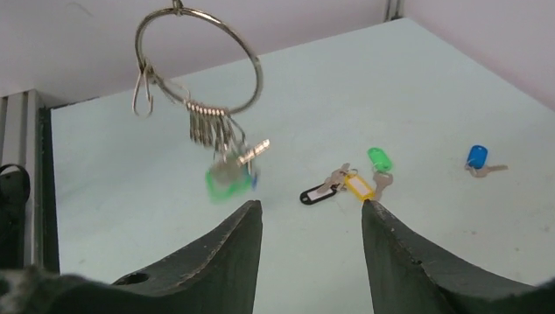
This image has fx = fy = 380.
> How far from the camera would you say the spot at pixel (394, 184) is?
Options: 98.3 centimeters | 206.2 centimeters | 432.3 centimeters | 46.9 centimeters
46.9 centimeters
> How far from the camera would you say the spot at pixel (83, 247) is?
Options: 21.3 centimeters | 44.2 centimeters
44.2 centimeters
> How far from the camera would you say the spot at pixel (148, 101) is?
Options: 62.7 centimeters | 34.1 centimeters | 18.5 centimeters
62.7 centimeters
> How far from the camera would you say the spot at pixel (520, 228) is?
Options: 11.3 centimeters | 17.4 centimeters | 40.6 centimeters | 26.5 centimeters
40.6 centimeters
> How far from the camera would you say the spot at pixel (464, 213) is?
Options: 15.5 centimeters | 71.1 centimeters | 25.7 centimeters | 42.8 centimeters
42.8 centimeters
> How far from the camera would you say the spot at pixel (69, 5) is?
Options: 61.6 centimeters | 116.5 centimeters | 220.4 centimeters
61.6 centimeters
